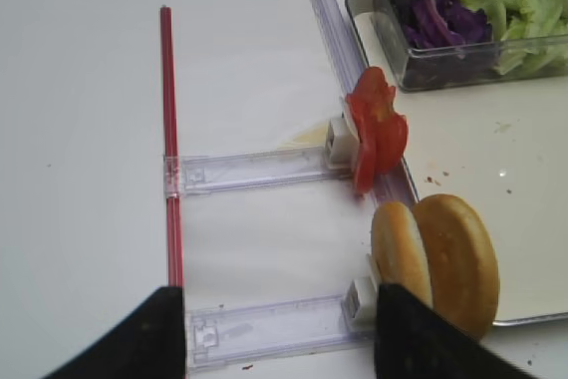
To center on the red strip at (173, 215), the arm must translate left.
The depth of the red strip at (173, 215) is thirty-eight centimetres.
